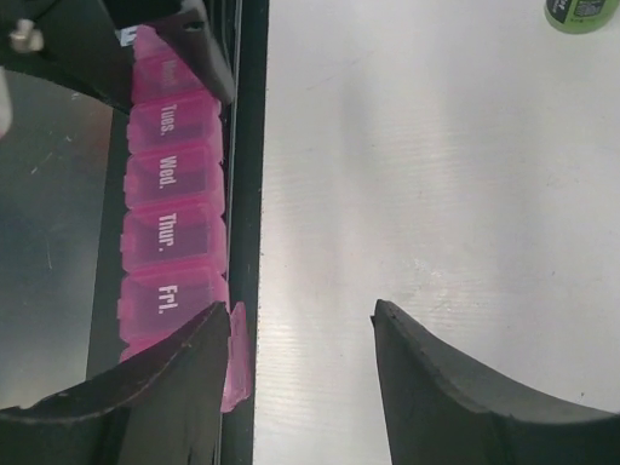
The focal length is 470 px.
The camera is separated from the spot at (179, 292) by 183 millimeters.
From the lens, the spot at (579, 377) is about 312 millimeters away.
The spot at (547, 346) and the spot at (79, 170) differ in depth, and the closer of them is the spot at (547, 346).
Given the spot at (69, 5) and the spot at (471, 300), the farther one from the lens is the spot at (471, 300).
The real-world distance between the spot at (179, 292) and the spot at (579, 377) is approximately 276 millimeters.
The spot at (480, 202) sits 357 millimeters from the camera.
